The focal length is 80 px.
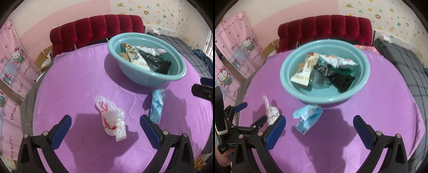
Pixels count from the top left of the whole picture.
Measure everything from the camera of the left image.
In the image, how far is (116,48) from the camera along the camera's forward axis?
248mm

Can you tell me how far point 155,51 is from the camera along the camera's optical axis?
227 mm

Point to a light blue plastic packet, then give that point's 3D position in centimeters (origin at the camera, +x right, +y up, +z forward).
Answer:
(158, 104), at (13.0, -3.0, 16.8)

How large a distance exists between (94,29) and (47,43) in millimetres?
714

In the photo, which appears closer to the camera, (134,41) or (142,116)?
(142,116)

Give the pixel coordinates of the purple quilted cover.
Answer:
(82, 82)

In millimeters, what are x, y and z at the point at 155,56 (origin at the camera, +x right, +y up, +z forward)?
(174, 122, 223)

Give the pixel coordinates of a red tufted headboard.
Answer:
(95,28)

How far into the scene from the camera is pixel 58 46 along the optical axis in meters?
0.747

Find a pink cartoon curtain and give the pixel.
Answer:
(14, 64)

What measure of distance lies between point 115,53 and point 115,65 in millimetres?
107

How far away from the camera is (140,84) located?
22.3 centimetres

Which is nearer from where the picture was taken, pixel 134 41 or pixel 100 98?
pixel 100 98

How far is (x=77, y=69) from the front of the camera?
0.291m

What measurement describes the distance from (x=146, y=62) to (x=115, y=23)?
903 mm

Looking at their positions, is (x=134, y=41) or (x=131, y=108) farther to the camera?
(x=134, y=41)

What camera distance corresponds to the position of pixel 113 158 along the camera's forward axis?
0.142 meters

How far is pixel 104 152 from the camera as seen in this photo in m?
0.152

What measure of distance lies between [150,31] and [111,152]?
60.70 inches

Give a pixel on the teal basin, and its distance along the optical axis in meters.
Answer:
[146, 78], 0.167 meters

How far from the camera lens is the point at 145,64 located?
19.1cm

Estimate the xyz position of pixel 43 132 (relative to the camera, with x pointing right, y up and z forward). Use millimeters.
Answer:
(-65, -43, 61)
